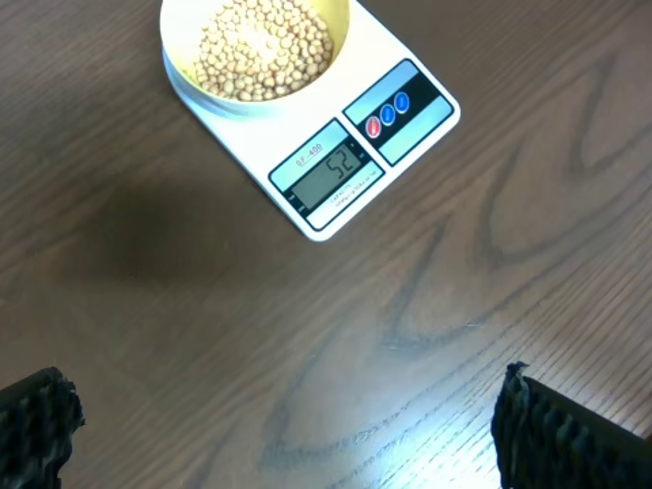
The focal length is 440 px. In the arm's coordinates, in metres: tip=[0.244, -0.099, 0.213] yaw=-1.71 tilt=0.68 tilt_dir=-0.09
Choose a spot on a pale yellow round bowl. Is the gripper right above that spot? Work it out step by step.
Pale yellow round bowl: at (174, 55)
Going straight down, the gripper lands at: (298, 362)
Offset right in the picture ≈ -0.086 m
Offset up in the picture ≈ 0.205 m
Picture right, in the arm's axes = (cos(yaw), sin(yaw)) = (cos(-1.71), sin(-1.71)) = (-0.139, -0.990)
Picture up, in the arm's axes = (-sin(yaw), cos(yaw)) = (0.990, -0.139)
Move = offset right × picture right + offset up × picture up = -0.086 × (-0.139, -0.990) + 0.205 × (0.990, -0.139) = (0.215, 0.057) m
New position = tip + move = (0.244, -0.099) + (0.215, 0.057) = (0.459, -0.042) m
Distance to move = √(0.215² + 0.057²) = 0.222 m
Lined up (within 0.02 m)? 0.222 ≥ 0.02, so no
